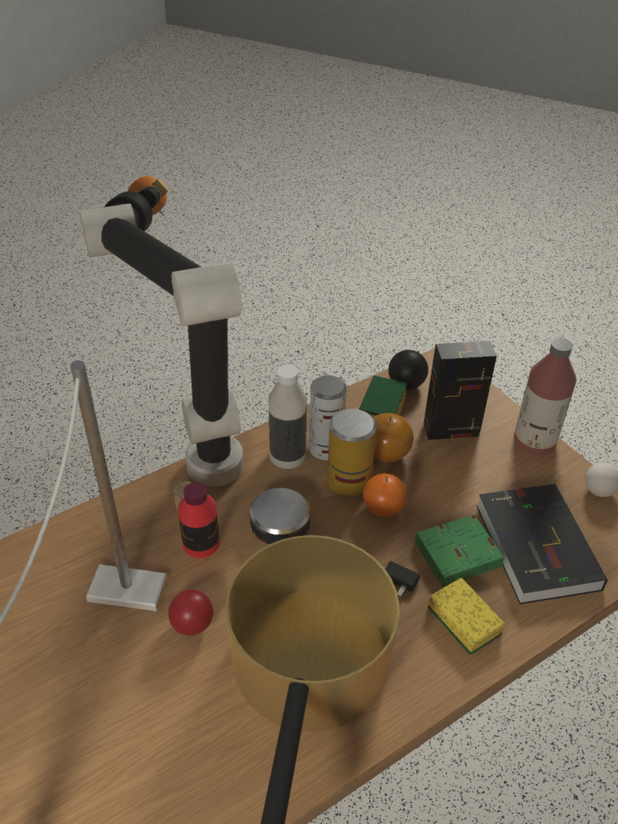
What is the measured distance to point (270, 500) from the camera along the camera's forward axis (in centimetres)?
118.5

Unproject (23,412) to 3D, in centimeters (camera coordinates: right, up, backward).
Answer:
(-81.5, -0.1, -240.0)

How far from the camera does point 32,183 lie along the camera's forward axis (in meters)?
3.379

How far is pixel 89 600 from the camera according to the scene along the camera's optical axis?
1.095m

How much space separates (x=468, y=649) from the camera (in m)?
1.048

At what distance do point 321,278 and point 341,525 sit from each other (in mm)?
1830

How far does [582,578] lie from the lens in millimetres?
1109

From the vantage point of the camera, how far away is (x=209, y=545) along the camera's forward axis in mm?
1142

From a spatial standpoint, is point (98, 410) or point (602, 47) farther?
point (602, 47)

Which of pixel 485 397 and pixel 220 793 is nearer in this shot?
pixel 220 793

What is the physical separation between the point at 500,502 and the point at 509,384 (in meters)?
1.378

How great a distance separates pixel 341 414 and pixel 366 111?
10.135ft

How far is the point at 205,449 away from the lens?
121.9 centimetres

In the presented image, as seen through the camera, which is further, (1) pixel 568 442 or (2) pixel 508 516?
(1) pixel 568 442

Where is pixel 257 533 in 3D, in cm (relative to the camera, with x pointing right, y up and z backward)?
(-7.1, -16.8, -116.5)

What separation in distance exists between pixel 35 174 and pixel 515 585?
2958 mm

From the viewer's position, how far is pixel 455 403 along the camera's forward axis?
4.198 feet
